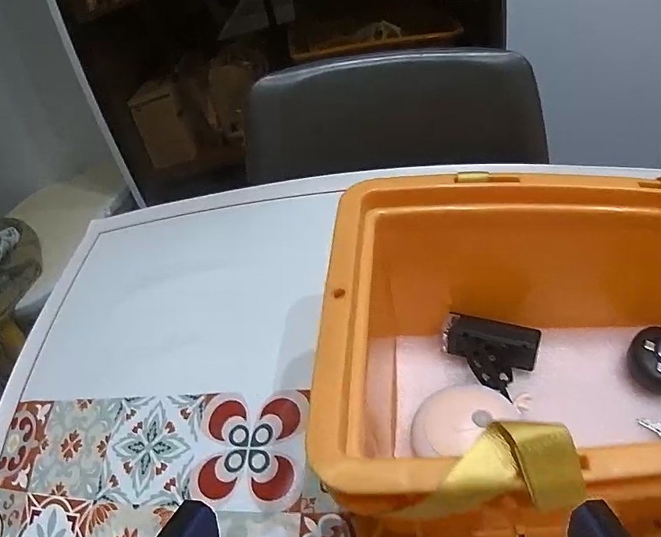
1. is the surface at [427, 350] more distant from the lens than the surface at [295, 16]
no
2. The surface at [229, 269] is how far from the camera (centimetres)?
49.1
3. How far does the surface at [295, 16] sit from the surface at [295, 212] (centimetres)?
90.2
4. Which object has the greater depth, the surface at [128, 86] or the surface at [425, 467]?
surface at [128, 86]
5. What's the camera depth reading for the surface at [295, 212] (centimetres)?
53.9
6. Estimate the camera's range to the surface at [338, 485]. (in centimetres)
16.1
